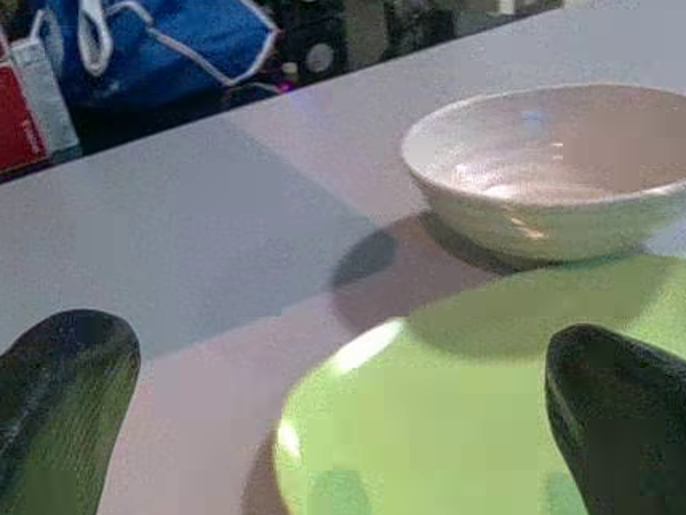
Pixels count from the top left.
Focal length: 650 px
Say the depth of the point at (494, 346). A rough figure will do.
approximately 29 cm
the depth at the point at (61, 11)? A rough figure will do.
approximately 70 cm
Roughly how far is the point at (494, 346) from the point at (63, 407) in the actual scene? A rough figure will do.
approximately 24 cm
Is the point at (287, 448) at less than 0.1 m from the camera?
no
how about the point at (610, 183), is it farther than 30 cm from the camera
yes
